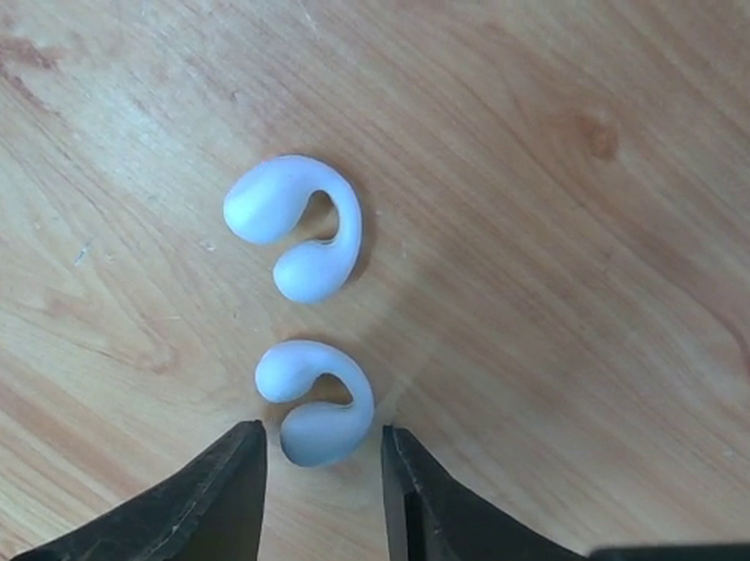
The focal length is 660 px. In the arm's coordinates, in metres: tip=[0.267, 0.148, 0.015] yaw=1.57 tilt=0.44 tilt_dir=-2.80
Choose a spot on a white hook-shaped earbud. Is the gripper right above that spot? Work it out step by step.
White hook-shaped earbud: pixel (324, 426)
Where the gripper would land: (326, 440)
Gap right in the image ~ 0.000 m
Gap up in the image ~ 0.004 m
Image right, in the arm's axes = (cos(yaw), sin(yaw)) = (cos(1.57), sin(1.57)) = (0.001, 1.000)
Image up, in the arm's axes = (-sin(yaw), cos(yaw)) = (-1.000, 0.001)
Move = gap right * image right + gap up * image up = 0.000 * (0.001, 1.000) + 0.004 * (-1.000, 0.001) = (-0.004, 0.000) m
Goal = tip + move = (0.267, 0.148) + (-0.004, 0.000) = (0.263, 0.148) m
Distance to move = sqrt((-0.004)**2 + 0.000**2) = 0.004 m
Lined up (within 0.02 m)? 0.004 < 0.02, so yes
